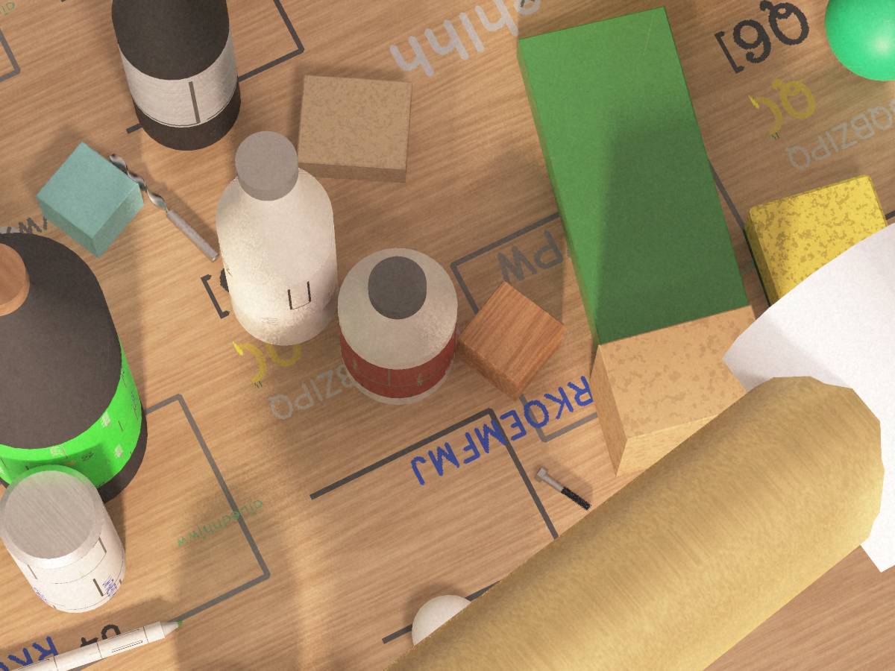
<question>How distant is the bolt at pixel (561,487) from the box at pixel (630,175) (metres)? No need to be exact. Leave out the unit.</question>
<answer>0.2</answer>
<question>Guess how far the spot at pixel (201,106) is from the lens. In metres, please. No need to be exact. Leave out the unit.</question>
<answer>1.6</answer>
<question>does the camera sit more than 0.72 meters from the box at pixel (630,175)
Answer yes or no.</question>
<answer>yes</answer>
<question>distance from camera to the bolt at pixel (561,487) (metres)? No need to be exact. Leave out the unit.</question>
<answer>1.6</answer>
